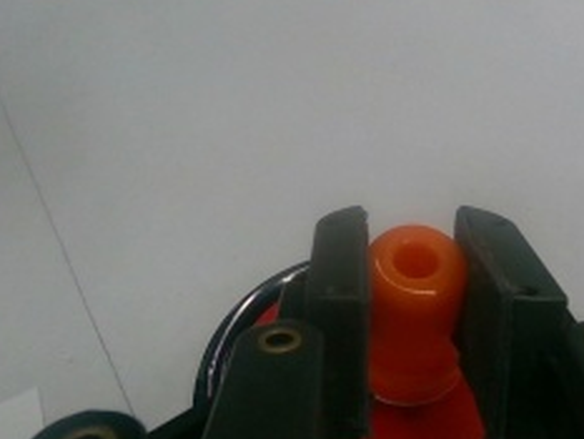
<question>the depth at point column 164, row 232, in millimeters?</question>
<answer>Roughly 166 mm.</answer>
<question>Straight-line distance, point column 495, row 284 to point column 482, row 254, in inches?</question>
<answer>About 0.3 in.</answer>
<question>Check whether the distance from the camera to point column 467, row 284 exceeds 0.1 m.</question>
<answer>No</answer>
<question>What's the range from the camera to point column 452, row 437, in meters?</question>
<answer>It's about 0.090 m away.</answer>
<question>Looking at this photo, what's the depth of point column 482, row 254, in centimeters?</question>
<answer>About 8.2 cm from the camera.</answer>
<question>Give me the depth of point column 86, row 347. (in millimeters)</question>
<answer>141 mm or so.</answer>
